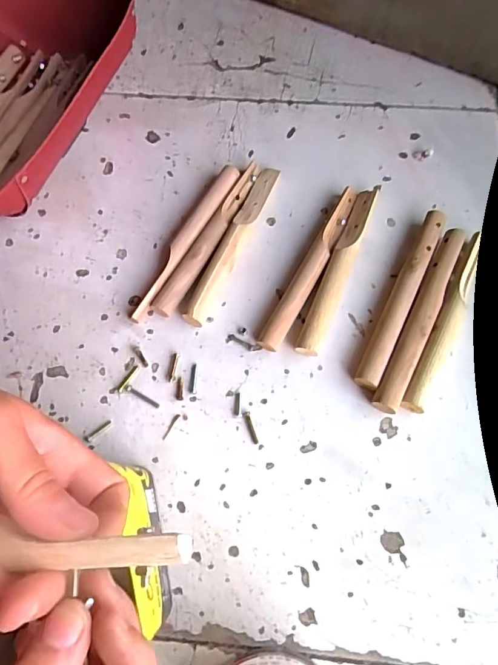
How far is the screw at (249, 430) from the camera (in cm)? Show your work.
Edge pixels: (244, 411), (256, 445)
True size ≈ 2.9 cm
Size in the image = √((256 - 244)² + (445 - 411)²) = 36 px
Focal length ≈ 470 px
Distance = focal length · true size / size in the image = 470 · 2.9 / 36 = 37.9 cm
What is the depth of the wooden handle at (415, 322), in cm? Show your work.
Edge pixels: (459, 229), (382, 411)
True size ≈ 17.1 cm
Size in the image = √((459 - 382)² + (411 - 229)²) = 198 px
Distance = focal length · true size / size in the image = 470 · 17.1 / 198 = 40.6 cm
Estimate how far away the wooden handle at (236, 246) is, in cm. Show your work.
Edge pixels: (271, 169), (191, 325)
True size ≈ 16.2 cm
Size in the image = √((271 - 191)² + (325 - 169)²) = 175 px
Distance = focal length · true size / size in the image = 470 · 16.2 / 175 = 43.5 cm
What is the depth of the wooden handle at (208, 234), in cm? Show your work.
Edge pixels: (257, 167), (157, 314)
True size ≈ 16.7 cm
Size in the image = √((257 - 157)² + (314 - 167)²) = 178 px
Distance = focal length · true size / size in the image = 470 · 16.7 / 178 = 44.1 cm
